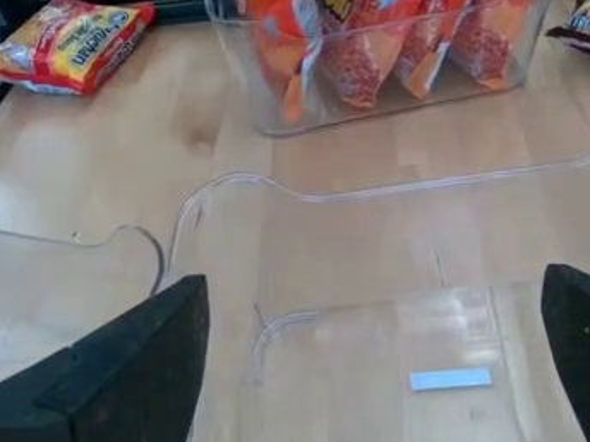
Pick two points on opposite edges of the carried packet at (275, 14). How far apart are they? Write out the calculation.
Physical size ≈ 4.6 cm
Opposite edges: (252, 19), (316, 6)
Size in the image = √((316 - 252)² + (19 - 6)²) = 65 px
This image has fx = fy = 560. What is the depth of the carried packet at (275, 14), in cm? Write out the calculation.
Depth = focal length × physical size / size in the image = 560 × 4.6 / 65 = 39.6 cm
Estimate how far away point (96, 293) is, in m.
0.360
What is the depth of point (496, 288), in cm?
32.3
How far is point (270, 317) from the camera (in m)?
0.330
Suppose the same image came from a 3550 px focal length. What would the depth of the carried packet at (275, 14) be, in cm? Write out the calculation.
Depth = focal length × physical size / size in the image = 3550 × 4.6 / 65 = 251.2 cm
